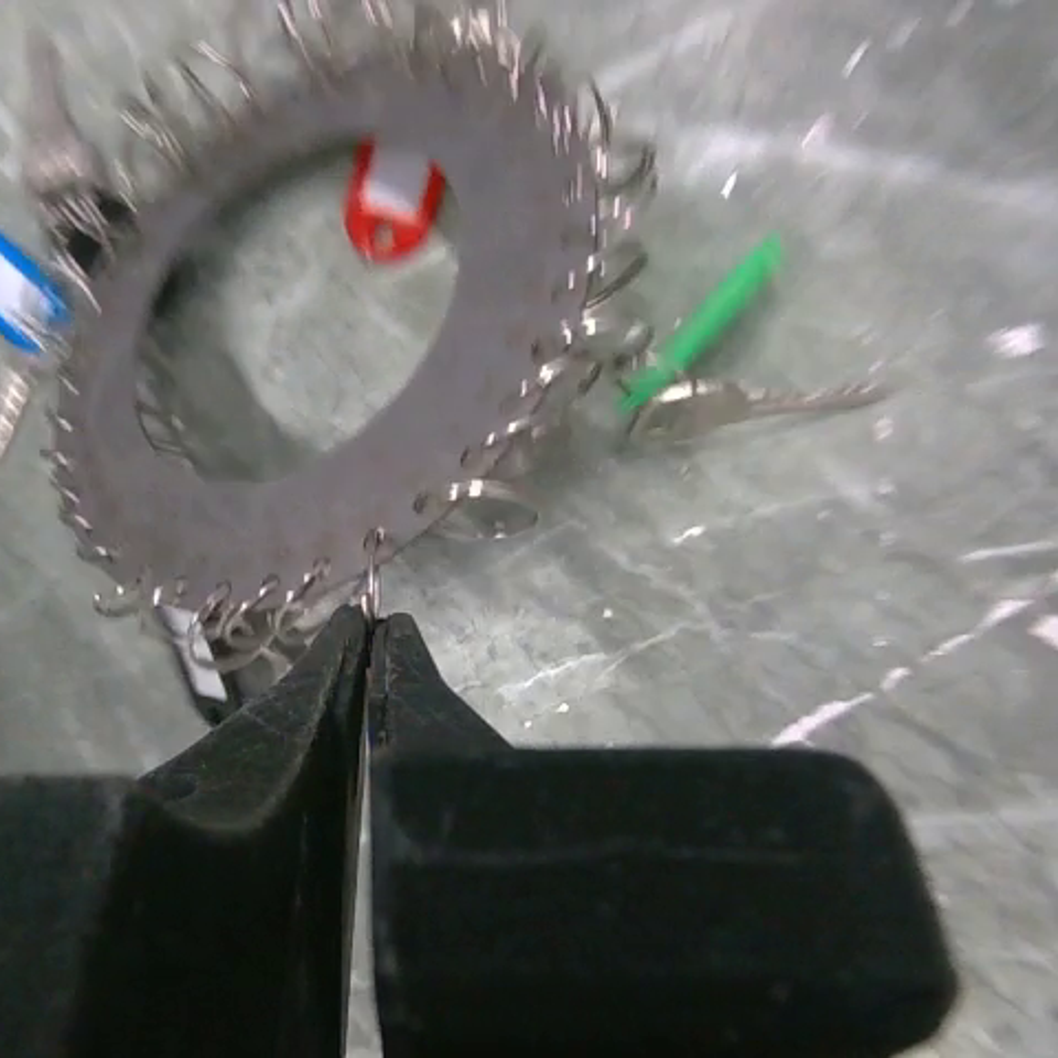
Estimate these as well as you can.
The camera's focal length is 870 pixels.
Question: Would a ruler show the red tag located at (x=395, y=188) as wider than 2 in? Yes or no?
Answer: no

